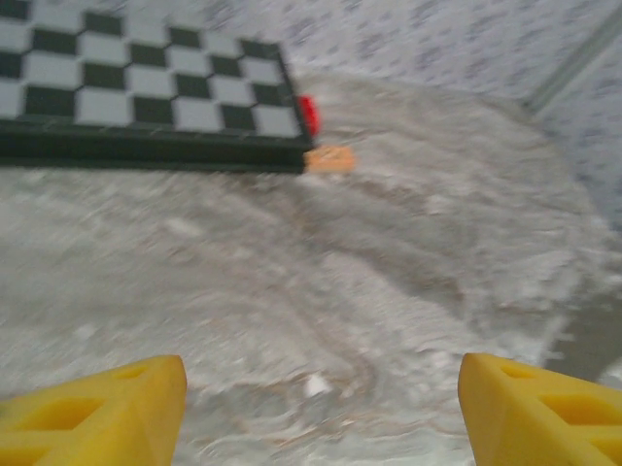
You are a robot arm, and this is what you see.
viewer distance to pixel 62,55: 34 centimetres
sensor-to-pixel 16,362 distance: 25 centimetres
pixel 345,356 distance from lens: 33 centimetres
depth reading for pixel 188,148: 35 centimetres
deeper of pixel 517,252 and pixel 109,79: Pixel 517,252
depth at pixel 541,325: 44 centimetres
